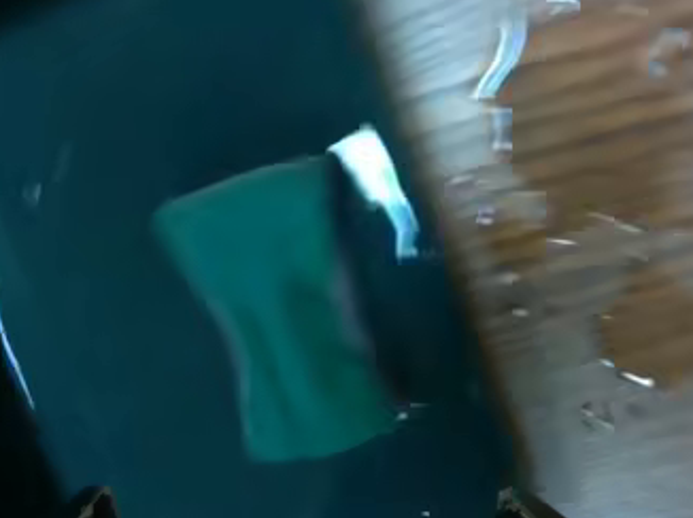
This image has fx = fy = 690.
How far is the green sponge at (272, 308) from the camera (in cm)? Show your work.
Real size ≈ 10.1 cm
Opposite edges: (240, 174), (308, 459)
Size in the image = √((308 - 240)² + (459 - 174)²) = 293 px
Distance from the camera = focal length · real size / size in the image = 690 · 10.1 / 293 = 23.8 cm
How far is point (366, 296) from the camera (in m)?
0.235
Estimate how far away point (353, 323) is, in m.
0.233
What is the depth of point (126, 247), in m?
0.252
